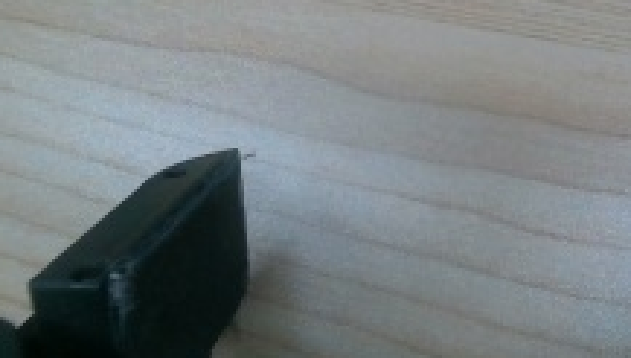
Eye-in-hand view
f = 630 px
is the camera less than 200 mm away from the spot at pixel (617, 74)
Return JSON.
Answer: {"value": true}
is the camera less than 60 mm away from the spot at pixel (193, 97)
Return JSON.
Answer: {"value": false}
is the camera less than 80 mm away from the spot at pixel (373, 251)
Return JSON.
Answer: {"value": false}
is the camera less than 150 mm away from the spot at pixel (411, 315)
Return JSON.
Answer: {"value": true}
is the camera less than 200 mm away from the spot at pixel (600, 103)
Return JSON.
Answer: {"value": true}
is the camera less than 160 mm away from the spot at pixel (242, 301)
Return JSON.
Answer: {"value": true}
